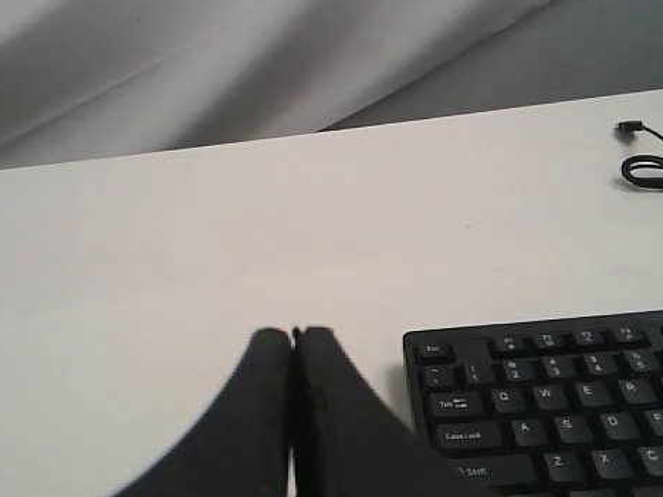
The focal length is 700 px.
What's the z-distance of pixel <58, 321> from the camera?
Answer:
around 45.8 cm
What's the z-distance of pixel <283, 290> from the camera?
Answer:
around 46.6 cm
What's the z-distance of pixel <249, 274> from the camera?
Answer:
around 48.3 cm
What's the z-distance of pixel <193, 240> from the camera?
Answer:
around 52.6 cm
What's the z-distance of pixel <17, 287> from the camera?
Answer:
around 49.7 cm
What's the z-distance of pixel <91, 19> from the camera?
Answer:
around 83.0 cm
